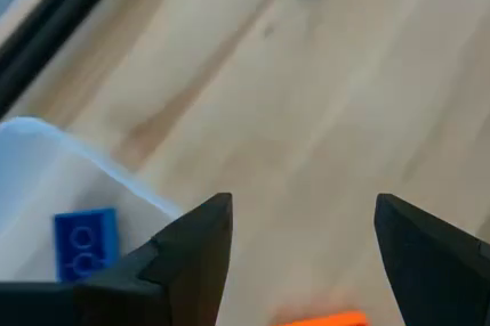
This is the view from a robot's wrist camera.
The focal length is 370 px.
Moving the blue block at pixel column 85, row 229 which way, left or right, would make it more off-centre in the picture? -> left
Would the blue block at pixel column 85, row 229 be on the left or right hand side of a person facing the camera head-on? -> right
